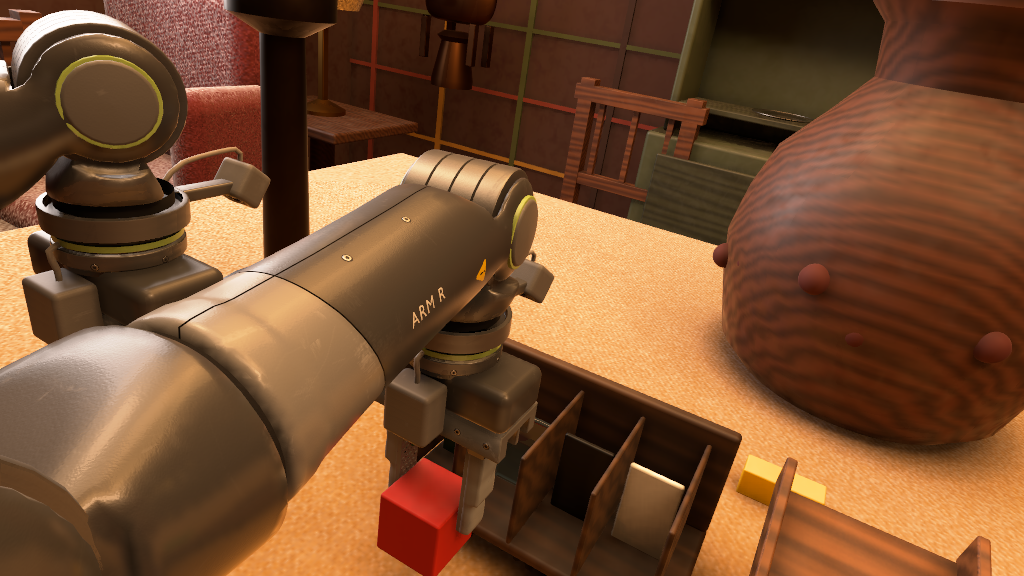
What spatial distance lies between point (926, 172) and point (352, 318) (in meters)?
0.636

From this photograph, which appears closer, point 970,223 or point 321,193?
point 970,223

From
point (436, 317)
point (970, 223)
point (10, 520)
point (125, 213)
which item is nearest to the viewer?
point (10, 520)

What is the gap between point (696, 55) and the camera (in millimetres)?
1962

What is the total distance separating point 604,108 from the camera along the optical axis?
201.5 cm

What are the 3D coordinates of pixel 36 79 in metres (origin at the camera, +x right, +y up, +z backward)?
(-0.206, 0.090, -0.262)

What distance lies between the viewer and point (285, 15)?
63.6cm

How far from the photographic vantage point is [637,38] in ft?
8.256

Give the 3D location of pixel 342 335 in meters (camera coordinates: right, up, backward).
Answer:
(-0.055, -0.015, -0.197)

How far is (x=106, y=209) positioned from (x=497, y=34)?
2764 mm

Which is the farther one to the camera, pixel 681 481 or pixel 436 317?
pixel 681 481

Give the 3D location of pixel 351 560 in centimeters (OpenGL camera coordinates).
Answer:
(-12.6, -21.4, -47.4)

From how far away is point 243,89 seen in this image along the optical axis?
5.434 ft

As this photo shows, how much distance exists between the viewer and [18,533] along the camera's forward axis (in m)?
0.100

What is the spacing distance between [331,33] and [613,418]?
312.1cm

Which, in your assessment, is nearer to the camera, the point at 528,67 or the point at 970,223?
the point at 970,223

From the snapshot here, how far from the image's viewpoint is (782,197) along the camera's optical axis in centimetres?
71.4

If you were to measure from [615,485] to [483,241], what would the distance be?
0.883 ft

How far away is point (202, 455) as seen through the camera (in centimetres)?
14.1

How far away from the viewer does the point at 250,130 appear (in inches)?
65.87

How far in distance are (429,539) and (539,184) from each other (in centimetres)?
264.3

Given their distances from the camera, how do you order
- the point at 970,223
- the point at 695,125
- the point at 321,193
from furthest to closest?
the point at 695,125
the point at 321,193
the point at 970,223

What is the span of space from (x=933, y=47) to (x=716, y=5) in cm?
152.2
